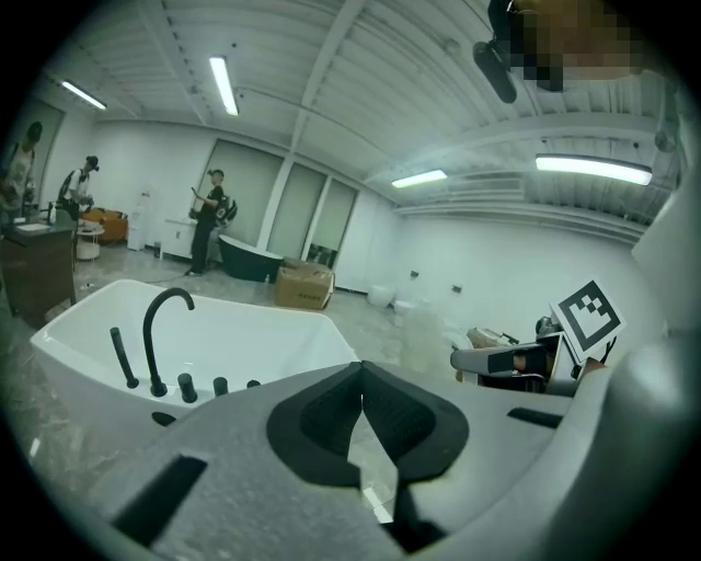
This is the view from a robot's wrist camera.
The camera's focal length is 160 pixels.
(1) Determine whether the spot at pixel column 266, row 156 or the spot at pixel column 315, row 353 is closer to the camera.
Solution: spot at pixel column 315, row 353
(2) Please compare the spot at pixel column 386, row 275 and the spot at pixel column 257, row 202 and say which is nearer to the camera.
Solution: spot at pixel column 257, row 202
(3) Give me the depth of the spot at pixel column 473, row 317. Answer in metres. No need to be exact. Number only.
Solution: 2.4
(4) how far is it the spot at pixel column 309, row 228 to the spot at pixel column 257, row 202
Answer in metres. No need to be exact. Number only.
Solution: 1.2
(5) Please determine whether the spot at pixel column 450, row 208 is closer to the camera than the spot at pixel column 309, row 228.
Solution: yes
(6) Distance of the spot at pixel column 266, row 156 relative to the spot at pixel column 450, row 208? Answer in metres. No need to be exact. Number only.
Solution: 3.8
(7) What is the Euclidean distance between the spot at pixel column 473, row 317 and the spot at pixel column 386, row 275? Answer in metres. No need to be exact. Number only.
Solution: 2.5
